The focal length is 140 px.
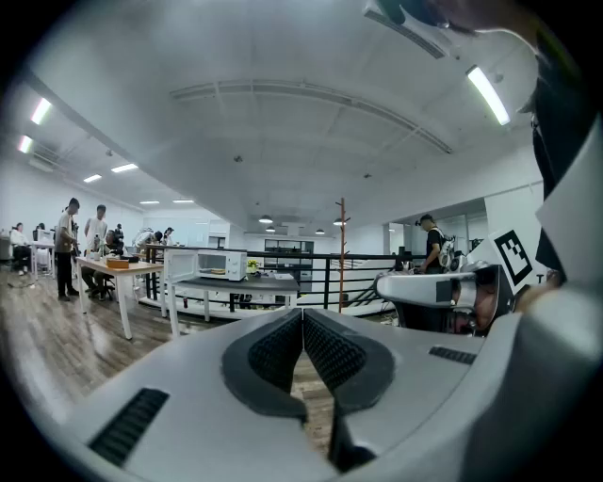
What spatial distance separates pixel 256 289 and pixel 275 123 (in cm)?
310.5

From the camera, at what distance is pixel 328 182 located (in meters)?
4.321

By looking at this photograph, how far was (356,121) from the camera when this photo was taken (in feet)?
7.305

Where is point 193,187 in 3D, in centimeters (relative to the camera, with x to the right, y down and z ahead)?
(-240.0, -124.7, 263.7)

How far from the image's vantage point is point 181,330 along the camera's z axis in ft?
4.143

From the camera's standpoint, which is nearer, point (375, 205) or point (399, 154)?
point (399, 154)

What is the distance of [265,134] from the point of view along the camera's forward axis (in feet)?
8.585

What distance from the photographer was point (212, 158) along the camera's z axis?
115.94 inches

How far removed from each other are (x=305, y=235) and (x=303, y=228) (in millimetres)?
493

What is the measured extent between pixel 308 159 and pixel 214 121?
2.373 metres

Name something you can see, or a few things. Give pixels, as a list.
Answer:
- microwave (222,265)

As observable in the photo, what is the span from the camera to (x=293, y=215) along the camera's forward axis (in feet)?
21.818

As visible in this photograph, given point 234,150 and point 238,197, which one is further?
point 238,197

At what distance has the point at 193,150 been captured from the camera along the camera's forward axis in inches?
87.40

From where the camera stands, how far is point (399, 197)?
144.87 inches

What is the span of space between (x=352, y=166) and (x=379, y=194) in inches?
62.02

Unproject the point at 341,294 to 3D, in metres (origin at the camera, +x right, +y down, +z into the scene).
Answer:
(0.485, 0.608, 1.606)

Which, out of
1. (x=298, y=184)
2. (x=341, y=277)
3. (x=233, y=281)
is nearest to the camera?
(x=233, y=281)
